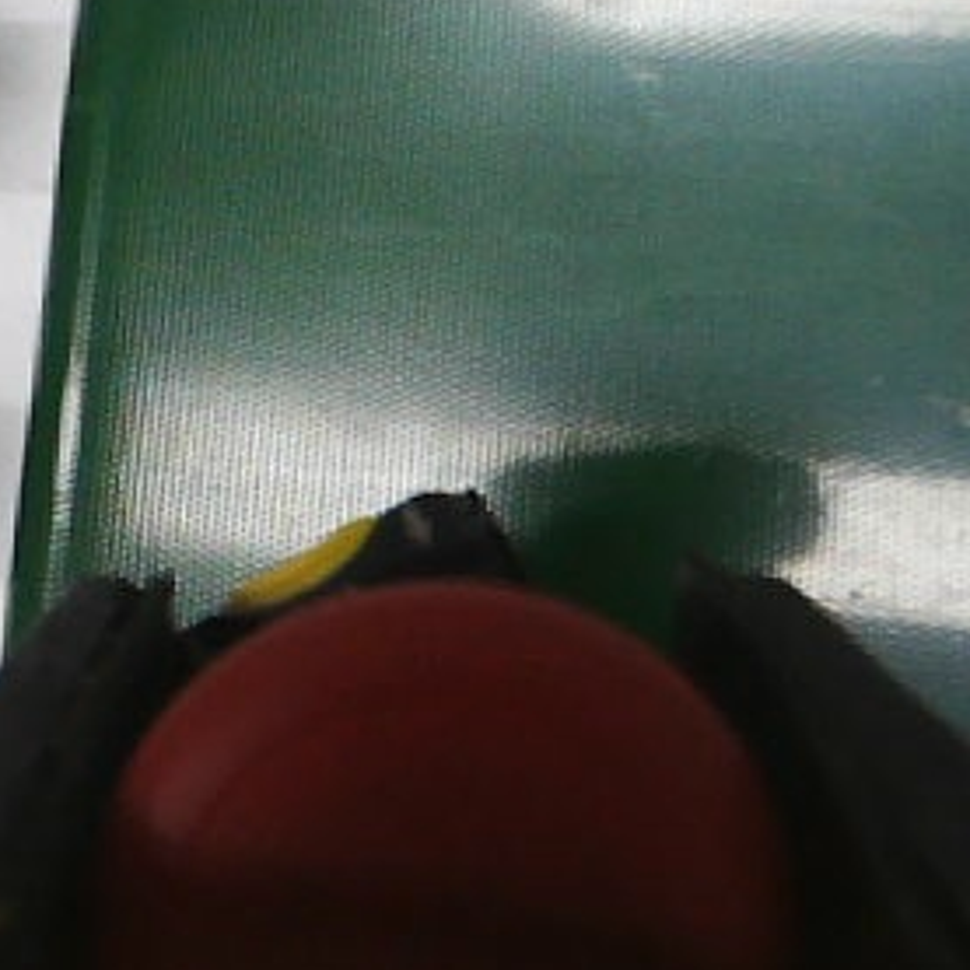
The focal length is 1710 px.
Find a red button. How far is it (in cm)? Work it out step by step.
Location: (439, 943)
Edge pixels: (99, 898), (786, 898)
Apparent size = 786 - 99 = 687 px
Real size ≈ 3.8 cm
Depth = focal length * real size / apparent size = 1710 * 3.8 / 687 = 9.5 cm
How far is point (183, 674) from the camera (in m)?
0.123
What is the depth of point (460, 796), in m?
0.093
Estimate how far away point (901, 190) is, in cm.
19.7
